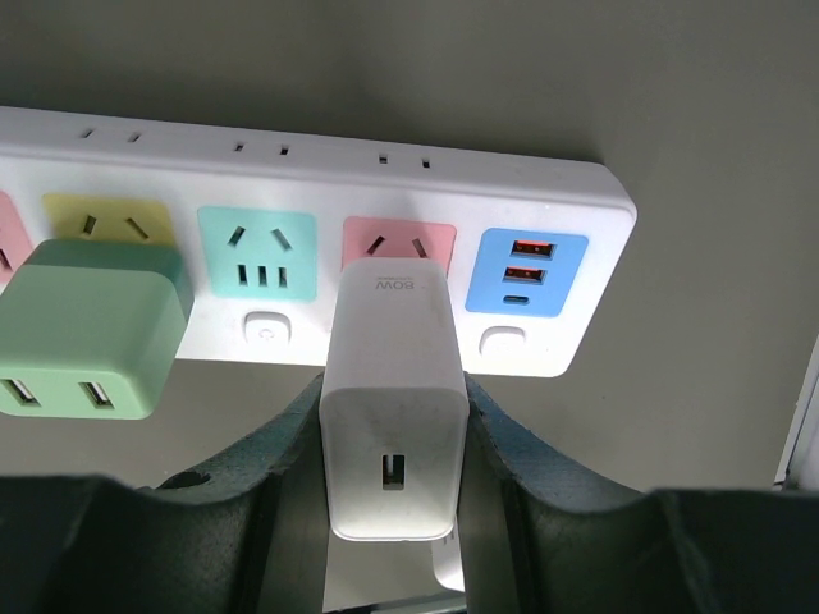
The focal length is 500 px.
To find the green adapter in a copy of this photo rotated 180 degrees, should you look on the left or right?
Right
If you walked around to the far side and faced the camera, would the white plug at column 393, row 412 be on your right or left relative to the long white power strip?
Right
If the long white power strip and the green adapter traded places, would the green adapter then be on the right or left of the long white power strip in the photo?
Right
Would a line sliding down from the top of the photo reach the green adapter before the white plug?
Yes
